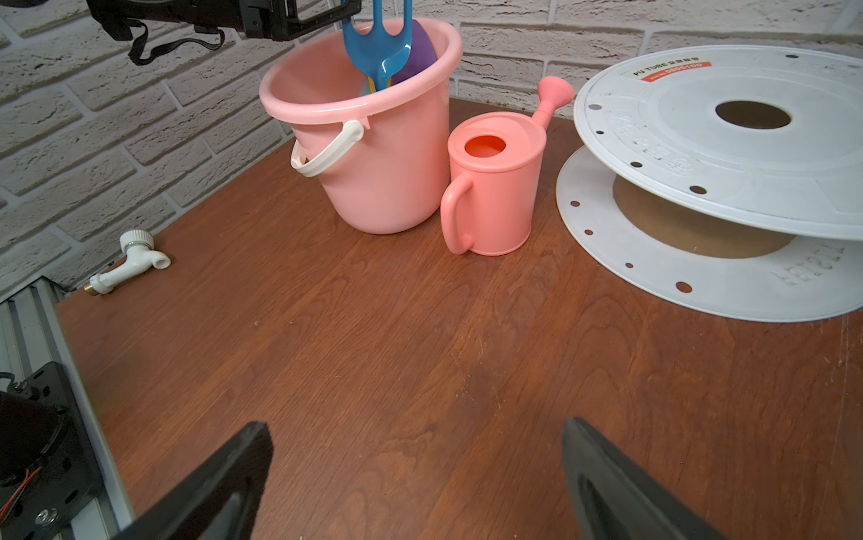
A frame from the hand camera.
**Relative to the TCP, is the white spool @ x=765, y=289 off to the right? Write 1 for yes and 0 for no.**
1

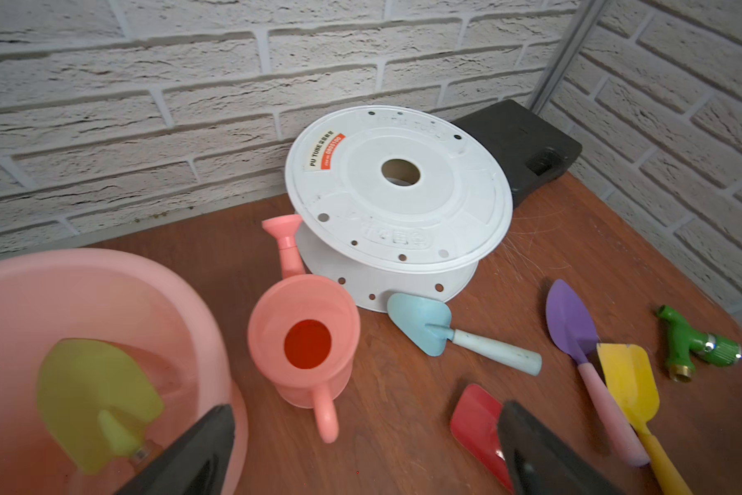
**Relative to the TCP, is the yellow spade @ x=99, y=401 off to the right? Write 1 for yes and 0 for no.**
0

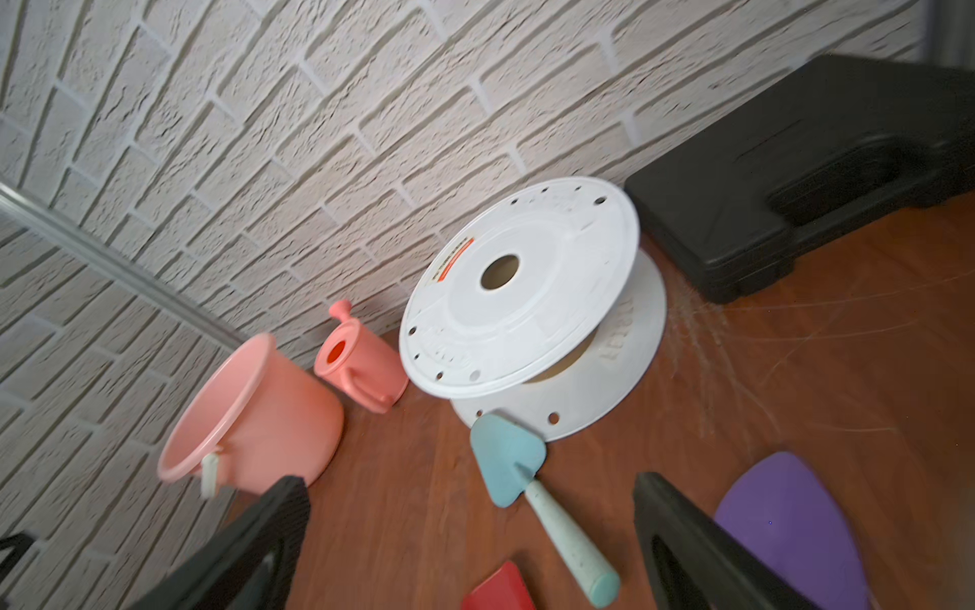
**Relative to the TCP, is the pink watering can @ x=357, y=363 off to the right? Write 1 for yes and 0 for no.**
0

